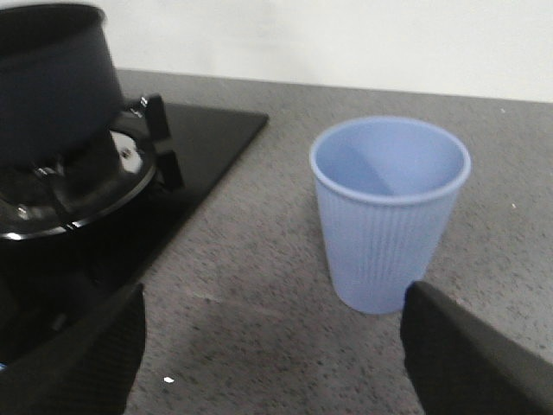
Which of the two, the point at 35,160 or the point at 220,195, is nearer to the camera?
the point at 35,160

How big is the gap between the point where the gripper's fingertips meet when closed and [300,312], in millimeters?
168

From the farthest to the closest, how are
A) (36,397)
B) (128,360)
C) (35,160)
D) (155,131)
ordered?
(155,131) > (35,160) > (128,360) > (36,397)

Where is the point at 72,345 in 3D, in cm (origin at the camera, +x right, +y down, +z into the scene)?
(-4.0, 2.8, 8.1)

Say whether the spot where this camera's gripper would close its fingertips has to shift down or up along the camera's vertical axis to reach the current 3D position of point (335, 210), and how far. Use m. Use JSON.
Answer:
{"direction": "up", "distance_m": 0.026}

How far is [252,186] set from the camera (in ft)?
1.294

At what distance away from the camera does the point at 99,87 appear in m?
0.330

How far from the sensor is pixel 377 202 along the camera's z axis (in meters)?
0.199

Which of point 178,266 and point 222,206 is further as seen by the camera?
point 222,206

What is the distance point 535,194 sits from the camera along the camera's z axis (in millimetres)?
354

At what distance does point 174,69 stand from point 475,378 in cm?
61.9

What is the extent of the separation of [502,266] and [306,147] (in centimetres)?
21.7

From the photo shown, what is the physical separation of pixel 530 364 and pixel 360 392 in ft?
0.589

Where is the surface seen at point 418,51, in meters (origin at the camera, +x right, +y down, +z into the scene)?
(0.159, -0.169, 0.489)

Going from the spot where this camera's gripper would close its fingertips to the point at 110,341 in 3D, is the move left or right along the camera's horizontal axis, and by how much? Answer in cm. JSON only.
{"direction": "left", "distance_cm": 3.6}

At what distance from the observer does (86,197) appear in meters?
0.368

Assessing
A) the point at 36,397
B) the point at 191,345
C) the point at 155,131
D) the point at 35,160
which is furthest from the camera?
the point at 155,131

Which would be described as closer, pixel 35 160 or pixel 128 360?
pixel 128 360

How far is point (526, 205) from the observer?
0.344 m

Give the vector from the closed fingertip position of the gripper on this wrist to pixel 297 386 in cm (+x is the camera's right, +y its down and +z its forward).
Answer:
(0.9, 7.5, 12.4)

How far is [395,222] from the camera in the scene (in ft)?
0.681

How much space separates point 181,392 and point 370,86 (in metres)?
0.423

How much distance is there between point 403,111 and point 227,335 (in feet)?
1.067

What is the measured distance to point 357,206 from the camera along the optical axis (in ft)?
0.676

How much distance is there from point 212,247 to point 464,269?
186 millimetres

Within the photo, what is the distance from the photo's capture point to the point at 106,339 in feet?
0.290

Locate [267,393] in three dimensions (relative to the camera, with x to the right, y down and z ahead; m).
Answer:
(-0.007, 0.110, 0.239)
